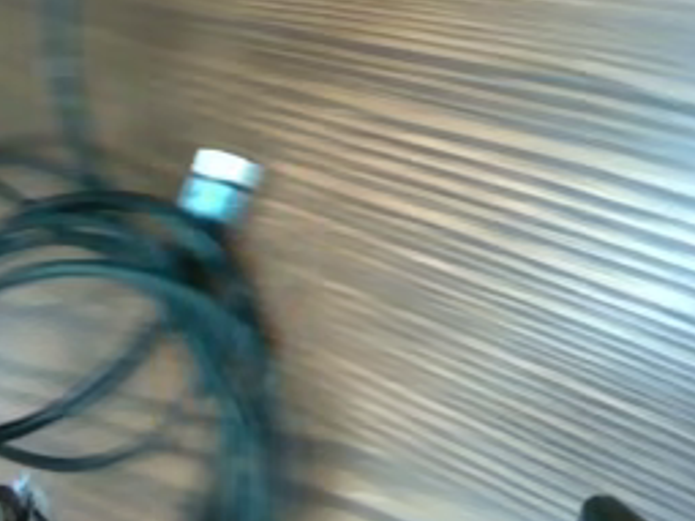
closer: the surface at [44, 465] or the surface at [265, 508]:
the surface at [265, 508]
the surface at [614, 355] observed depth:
18 cm
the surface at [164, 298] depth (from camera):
23 cm
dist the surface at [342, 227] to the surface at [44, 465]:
13 cm
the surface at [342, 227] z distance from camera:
21 cm
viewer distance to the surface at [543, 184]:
18 cm
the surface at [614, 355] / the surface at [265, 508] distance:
10 cm
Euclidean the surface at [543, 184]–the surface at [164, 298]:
10 cm
